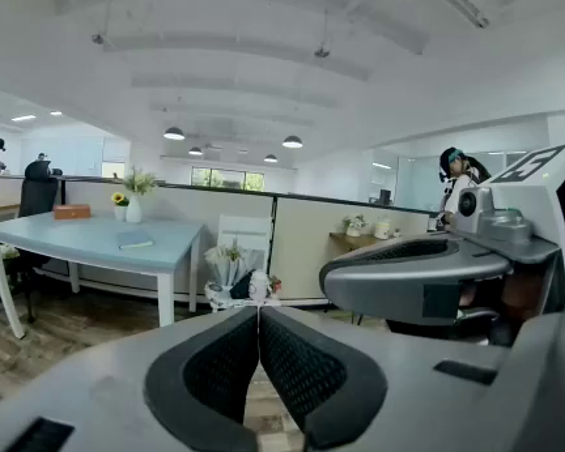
The z-distance from the camera to the surface at column 127, row 116 is 362 centimetres.
Of the surface at column 110, row 325 and the surface at column 149, row 71, nearest the camera position is the surface at column 110, row 325.
In the depth comparison of the surface at column 385, row 177 and the surface at column 309, row 289, the closer one is the surface at column 309, row 289.
Measured in 3D, the distance from the surface at column 94, row 119 to the surface at column 160, row 55 is 190 centimetres.
